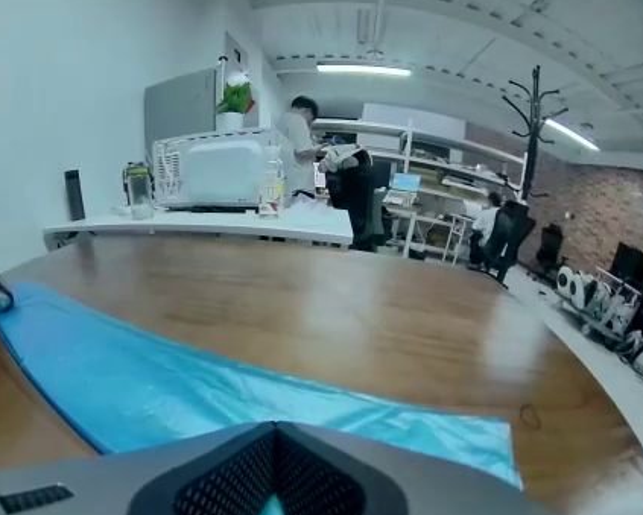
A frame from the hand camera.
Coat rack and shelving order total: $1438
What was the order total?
The order total was $1438.

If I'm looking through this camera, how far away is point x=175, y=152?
0.65 m

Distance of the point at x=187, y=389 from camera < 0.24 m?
Yes

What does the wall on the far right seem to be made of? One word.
Brick

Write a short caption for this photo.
A wide-angle view across a wooden table with a blue plastic sheet in a busy workspace.

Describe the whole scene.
A wooden table with a shiny blue plastic sheet on it fills the foreground, with part of a gripper at the bottom edge. Behind it, a white table holds a white appliance, bottles and a potted plant. Further back, one person stands and another sits near shelves, with a coat rack and a brick wall to the right.

